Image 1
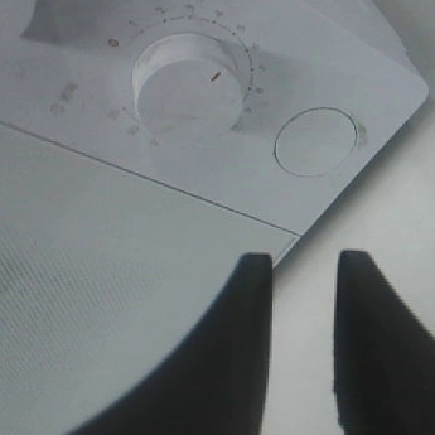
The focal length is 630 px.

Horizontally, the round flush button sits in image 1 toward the right.
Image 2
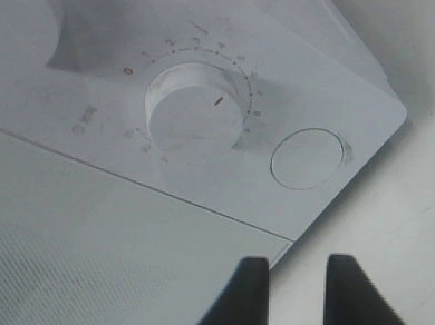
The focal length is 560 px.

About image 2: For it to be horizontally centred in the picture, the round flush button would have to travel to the left.
